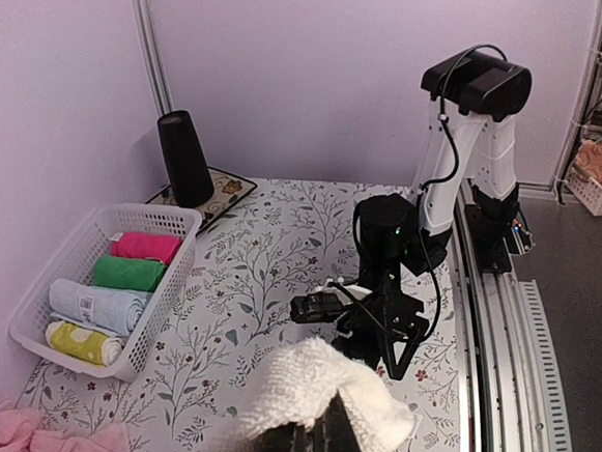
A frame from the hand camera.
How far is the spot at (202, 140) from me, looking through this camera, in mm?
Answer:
Depth: 901 mm.
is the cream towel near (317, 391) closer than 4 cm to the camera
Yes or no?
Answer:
No
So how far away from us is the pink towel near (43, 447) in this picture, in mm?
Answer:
About 345 mm.
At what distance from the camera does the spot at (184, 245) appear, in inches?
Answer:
22.1 in, roughly.
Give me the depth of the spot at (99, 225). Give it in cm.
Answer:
Estimated at 65.5 cm.
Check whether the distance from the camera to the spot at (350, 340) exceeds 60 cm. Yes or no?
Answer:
No
